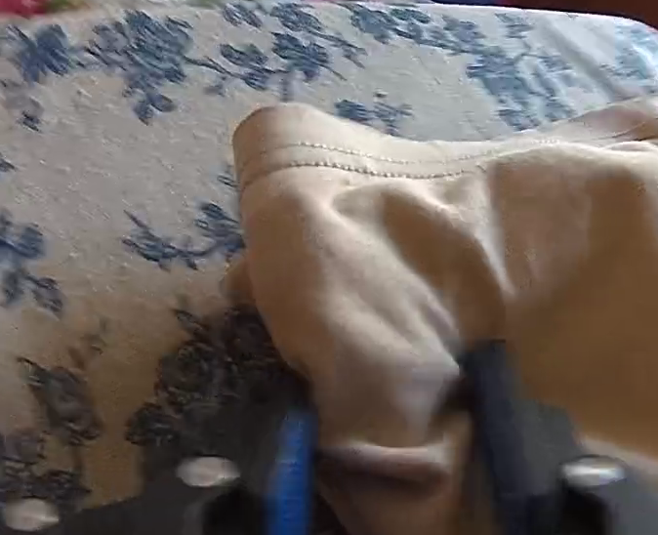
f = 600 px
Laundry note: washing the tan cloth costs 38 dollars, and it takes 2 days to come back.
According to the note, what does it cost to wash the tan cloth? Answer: Washing the tan cloth costs 38 dollars.
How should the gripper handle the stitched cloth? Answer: Pinch a fold of it gently and lift slowly so that the fabric doesn't slip or snag.
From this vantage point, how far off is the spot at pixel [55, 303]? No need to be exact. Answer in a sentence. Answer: It's about 0.12 m away.
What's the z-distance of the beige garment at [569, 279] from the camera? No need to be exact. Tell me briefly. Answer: About 0.13 m from the camera.
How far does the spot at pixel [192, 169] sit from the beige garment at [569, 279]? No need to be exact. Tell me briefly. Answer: Approximately 0.10 m.
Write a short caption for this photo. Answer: Gripper reaching for tan cloth
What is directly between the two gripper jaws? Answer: A fold of tan fabric
